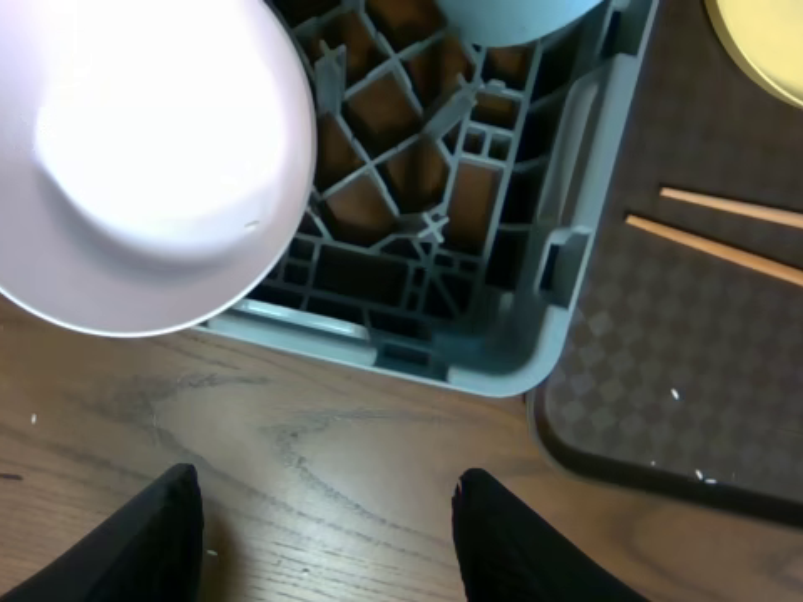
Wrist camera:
| hand lateral shift for the yellow plate seen at <790, 39> | Right 240 millimetres. |
| hand lateral shift for the white bowl seen at <117, 131> | Left 73 millimetres. |
| gripper line to the white bowl seen at <117, 131>, vertical (wrist cam) | Up 42 millimetres. |
| camera range to the white bowl seen at <117, 131> | 190 millimetres. |
| fingertips to the yellow plate seen at <790, 39> along approach axis | 242 millimetres. |
